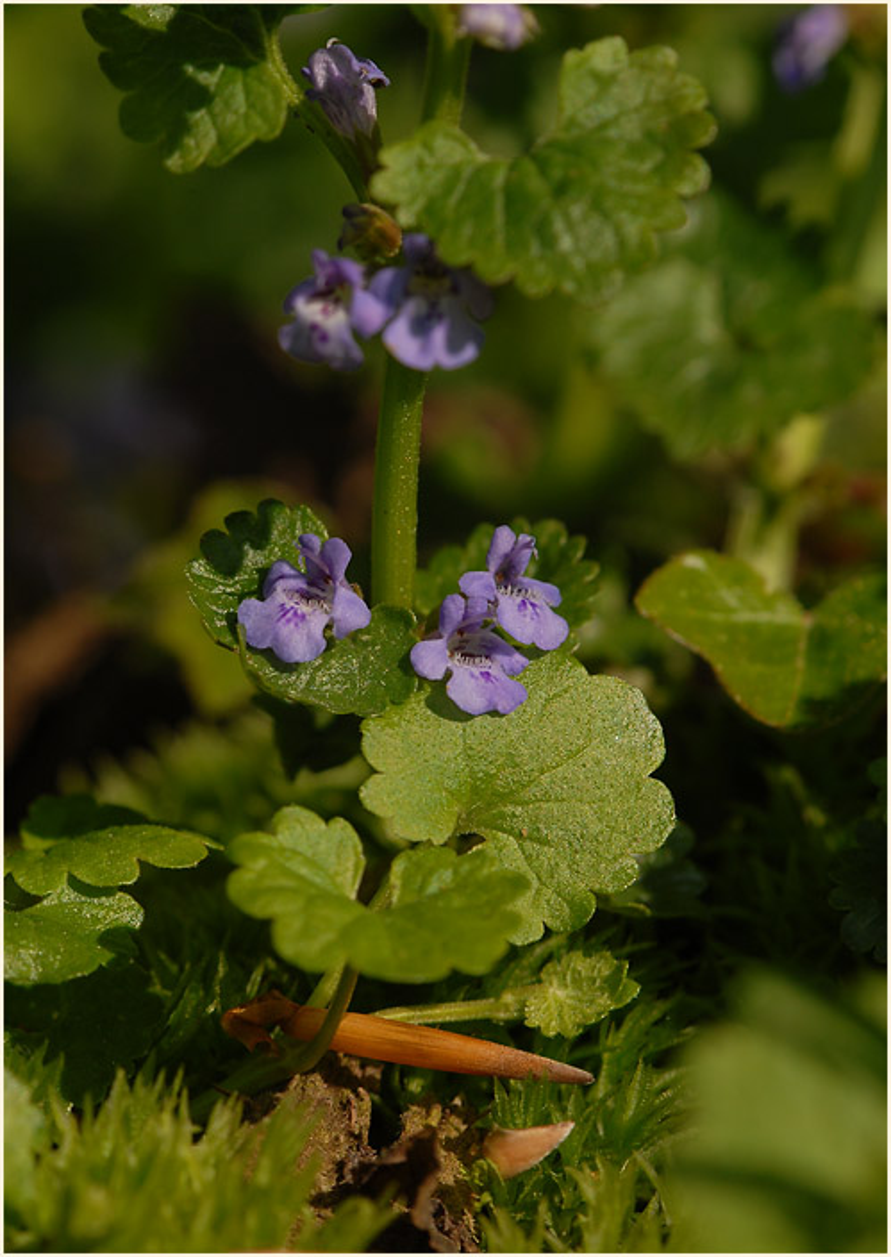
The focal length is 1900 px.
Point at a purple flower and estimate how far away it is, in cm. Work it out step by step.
Position in the image: (304, 602)
Endpoints: (259, 649), (350, 556)
Apparent size = √((350 - 259)² + (649 - 556)²) = 130 px
Real size ≈ 1.1 cm
Distance = focal length · real size / apparent size = 1900 · 1.1 / 130 = 16.1 cm
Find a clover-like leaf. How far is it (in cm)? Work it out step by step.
Position in the image: (563, 179)
Endpoints: (406, 225), (709, 122)
Apparent size = √((709 - 406)² + (225 - 122)²) = 320 px
Real size ≈ 2.4 cm
Distance = focal length · real size / apparent size = 1900 · 2.4 / 320 = 14.2 cm
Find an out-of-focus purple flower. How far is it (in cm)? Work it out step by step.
Position in the image: (431, 308)
Endpoints: (402, 238), (457, 366)
Apparent size = √((457 - 402)² + (366 - 238)²) = 139 px
Real size ≈ 1.1 cm
Distance = focal length · real size / apparent size = 1900 · 1.1 / 139 = 15.0 cm
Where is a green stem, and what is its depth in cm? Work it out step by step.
Position in the image: (397, 486)
Endpoints: (391, 606), (400, 363)
Apparent size = √((400 - 391)² + (606 - 363)²) = 243 px
Real size ≈ 2.1 cm
Distance = focal length · real size / apparent size = 1900 · 2.1 / 243 = 16.4 cm
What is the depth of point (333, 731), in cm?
17.4
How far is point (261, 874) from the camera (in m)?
0.140
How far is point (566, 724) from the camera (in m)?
0.158
